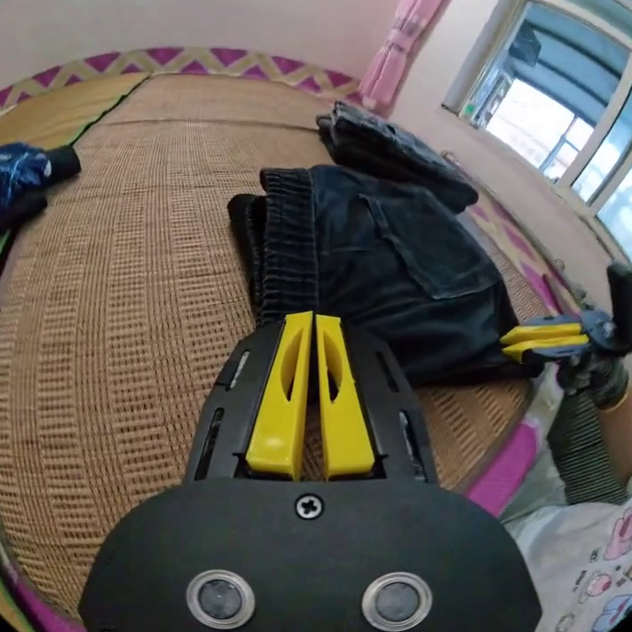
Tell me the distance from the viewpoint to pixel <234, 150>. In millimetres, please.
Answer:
around 415 millimetres
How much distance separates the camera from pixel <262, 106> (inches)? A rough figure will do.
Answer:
around 28 inches
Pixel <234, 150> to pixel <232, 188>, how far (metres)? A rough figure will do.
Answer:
around 0.16 metres
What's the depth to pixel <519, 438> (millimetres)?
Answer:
around 255 millimetres
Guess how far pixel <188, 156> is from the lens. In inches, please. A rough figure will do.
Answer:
around 14 inches
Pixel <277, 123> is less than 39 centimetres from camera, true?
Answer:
no
